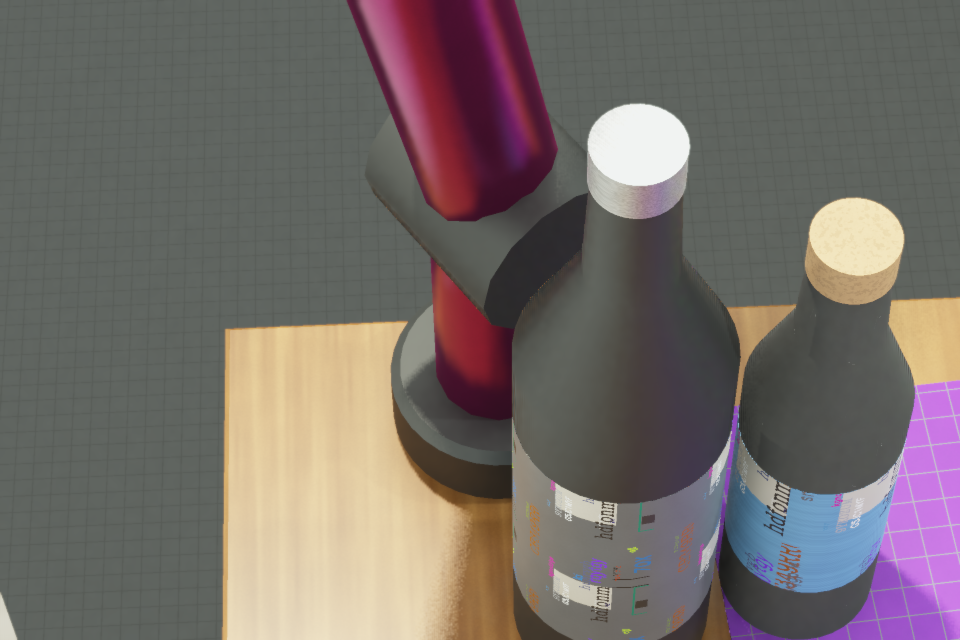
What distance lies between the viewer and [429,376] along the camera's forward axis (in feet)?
3.51

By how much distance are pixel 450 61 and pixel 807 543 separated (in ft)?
0.80

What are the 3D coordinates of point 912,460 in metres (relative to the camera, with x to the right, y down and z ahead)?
(0.174, 0.056, 1.086)

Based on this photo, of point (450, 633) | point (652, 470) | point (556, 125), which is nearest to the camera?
point (652, 470)

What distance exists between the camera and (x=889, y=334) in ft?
2.99

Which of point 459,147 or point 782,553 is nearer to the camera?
point 459,147

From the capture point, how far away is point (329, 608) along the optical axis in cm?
105.5

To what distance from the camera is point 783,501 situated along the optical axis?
95.9cm

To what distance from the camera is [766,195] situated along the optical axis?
2.31 meters

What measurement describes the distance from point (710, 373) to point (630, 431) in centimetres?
3.2

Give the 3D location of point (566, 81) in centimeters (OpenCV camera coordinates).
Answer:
(7.6, -21.0, 238.4)

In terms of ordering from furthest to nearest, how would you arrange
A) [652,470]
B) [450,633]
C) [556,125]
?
1. [450,633]
2. [556,125]
3. [652,470]

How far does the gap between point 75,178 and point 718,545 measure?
1359mm

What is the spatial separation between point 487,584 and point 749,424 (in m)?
0.16

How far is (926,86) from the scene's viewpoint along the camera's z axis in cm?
237.6

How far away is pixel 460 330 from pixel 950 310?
9.14 inches

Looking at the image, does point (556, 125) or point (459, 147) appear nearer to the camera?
point (459, 147)

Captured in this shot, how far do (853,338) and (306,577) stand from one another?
0.902 feet

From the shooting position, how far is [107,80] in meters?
2.39

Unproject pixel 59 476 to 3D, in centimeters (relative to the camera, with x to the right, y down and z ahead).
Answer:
(-33.8, 12.6, 217.4)

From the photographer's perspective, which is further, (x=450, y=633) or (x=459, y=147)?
(x=450, y=633)

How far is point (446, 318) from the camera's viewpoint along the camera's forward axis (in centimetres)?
101.5

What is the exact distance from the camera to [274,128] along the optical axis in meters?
2.36
